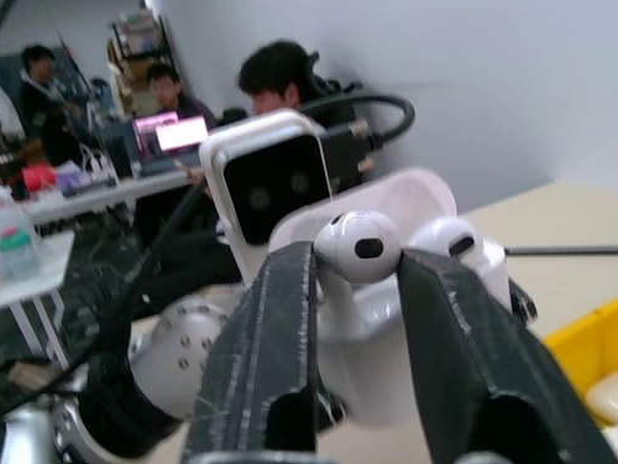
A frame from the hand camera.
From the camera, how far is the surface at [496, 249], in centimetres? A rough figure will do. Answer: 13
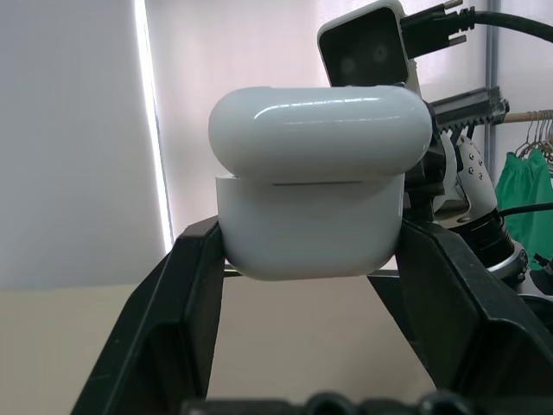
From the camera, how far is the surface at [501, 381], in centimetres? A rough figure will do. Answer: 6
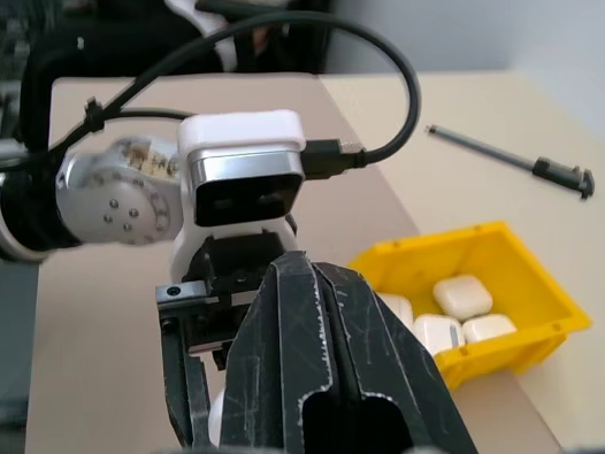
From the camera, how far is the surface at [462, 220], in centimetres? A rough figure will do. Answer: 53
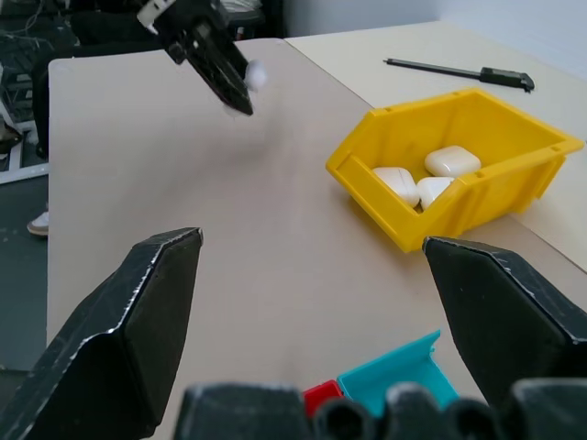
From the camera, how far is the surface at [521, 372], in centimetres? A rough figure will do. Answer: 6
